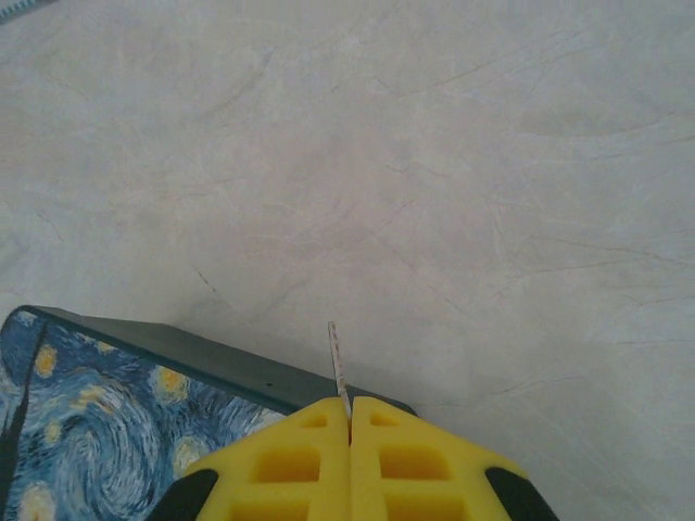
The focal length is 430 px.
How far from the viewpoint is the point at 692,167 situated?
150mm

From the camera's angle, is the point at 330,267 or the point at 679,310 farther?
the point at 330,267

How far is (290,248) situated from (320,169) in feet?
0.14

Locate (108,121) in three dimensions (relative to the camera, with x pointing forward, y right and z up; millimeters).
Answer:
(318, -176, 106)

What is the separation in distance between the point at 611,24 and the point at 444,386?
16.2 centimetres

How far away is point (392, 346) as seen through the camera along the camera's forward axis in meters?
0.18

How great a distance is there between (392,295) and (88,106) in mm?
299

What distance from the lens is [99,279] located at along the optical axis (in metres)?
0.28

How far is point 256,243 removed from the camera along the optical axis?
0.23 metres

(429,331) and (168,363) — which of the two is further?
(429,331)

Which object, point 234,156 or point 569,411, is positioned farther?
point 234,156

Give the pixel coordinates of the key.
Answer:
(338, 364)

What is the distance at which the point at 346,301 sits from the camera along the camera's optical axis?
199mm

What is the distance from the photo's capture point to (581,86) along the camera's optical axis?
17.2 centimetres

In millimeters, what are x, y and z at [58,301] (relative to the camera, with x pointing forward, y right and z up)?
(297, -200, -28)

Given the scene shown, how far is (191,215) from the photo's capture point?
10.07 inches

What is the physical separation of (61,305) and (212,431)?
0.23 metres

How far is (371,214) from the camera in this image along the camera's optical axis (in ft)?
0.66
